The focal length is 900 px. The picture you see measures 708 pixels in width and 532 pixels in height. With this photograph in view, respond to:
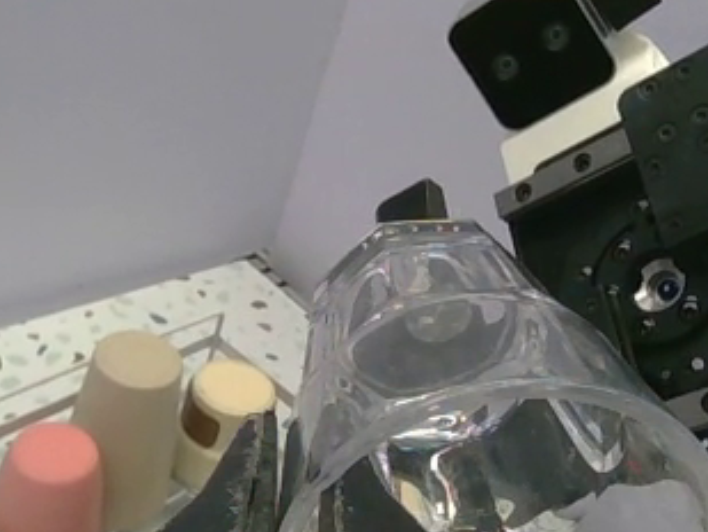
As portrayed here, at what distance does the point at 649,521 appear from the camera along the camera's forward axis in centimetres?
13.0

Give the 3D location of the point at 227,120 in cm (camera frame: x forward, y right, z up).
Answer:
(94.2, -13.2, 15.2)

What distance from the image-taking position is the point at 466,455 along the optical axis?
0.143 m

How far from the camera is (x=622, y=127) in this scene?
252 mm

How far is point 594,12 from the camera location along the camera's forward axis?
0.885ft

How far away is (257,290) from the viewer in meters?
1.031

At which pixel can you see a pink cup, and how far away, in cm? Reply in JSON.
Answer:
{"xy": [44, 503], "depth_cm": 52.8}

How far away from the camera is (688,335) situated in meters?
0.234

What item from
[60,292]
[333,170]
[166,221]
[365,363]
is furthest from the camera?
[333,170]

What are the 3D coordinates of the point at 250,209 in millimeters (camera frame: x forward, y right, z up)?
(1053, -121, 65)

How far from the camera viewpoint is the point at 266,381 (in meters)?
0.694

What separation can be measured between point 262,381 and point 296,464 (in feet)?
1.900

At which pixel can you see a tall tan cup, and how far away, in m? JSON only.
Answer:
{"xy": [127, 411], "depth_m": 0.589}

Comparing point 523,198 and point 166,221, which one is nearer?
point 523,198

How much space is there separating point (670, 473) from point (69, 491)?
47.1 centimetres

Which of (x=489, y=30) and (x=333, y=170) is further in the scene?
(x=333, y=170)

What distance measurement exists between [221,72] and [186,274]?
243 mm

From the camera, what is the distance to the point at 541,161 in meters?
0.272

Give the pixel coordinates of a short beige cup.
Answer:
(225, 407)

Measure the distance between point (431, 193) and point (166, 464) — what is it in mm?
442
